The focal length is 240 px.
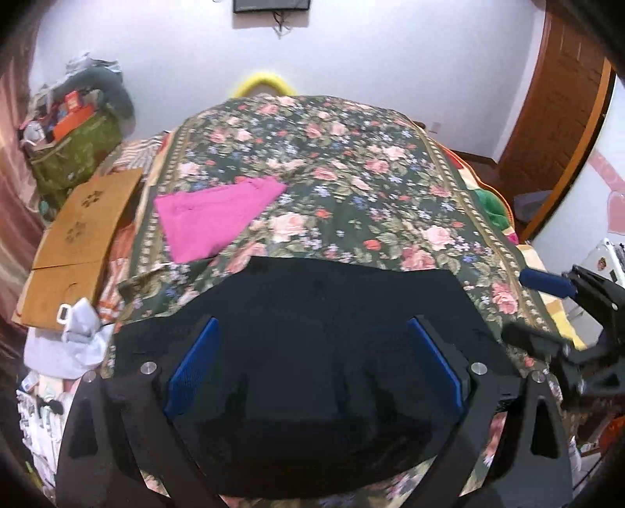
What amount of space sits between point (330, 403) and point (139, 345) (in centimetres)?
23.6

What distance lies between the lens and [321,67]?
1100mm

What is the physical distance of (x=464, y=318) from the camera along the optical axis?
0.769 feet

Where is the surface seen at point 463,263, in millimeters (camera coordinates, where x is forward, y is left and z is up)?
(333, -240, -19)

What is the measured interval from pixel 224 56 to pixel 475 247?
1.45 m

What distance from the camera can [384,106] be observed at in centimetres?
135.9

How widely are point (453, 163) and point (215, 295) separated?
59.6 centimetres

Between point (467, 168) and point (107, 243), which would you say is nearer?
point (107, 243)

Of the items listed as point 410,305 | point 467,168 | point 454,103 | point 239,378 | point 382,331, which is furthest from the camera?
point 454,103

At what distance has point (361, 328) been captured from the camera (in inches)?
8.79

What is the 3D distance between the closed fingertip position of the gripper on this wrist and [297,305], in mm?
115

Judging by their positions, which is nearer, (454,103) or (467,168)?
(467,168)

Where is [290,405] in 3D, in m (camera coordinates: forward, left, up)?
(0.167, 0.019, -0.126)

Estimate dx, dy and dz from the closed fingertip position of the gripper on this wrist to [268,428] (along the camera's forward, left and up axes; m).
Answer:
(0.021, 0.036, -0.107)

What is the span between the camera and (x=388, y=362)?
0.19 metres

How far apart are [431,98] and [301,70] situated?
92.9 centimetres

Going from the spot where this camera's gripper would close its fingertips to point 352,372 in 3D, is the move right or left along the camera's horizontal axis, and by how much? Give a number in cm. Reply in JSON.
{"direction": "right", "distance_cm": 3.4}

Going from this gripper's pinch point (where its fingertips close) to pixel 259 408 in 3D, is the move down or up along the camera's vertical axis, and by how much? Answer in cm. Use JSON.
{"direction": "down", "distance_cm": 9.6}

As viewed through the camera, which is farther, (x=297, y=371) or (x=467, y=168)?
(x=467, y=168)

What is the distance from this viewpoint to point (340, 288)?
258 millimetres

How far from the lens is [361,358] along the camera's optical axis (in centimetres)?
19.9

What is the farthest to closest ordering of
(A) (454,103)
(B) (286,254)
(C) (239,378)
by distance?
(A) (454,103)
(B) (286,254)
(C) (239,378)

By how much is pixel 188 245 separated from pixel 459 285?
0.43 meters

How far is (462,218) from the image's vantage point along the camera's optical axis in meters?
0.39

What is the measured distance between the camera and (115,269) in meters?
0.39

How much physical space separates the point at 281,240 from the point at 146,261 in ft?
0.81

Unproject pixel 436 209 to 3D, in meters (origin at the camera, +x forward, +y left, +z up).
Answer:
(0.423, -0.239, 0.083)
